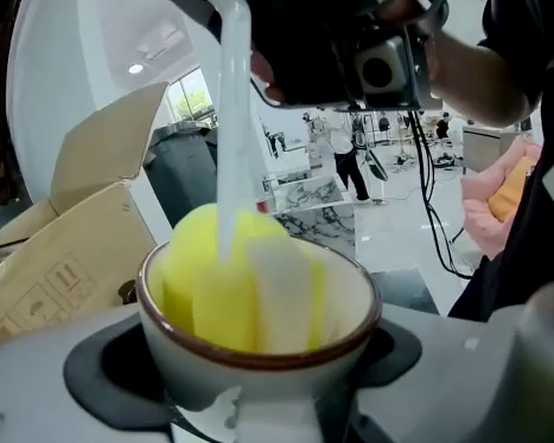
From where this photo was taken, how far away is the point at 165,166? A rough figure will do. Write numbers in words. Sixty-eight centimetres.
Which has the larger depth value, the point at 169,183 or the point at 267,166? The point at 267,166.
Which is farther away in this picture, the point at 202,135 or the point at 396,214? The point at 396,214.
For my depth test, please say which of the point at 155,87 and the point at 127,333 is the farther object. The point at 155,87.
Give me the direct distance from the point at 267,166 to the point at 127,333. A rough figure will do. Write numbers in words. One hundred twenty-five centimetres.
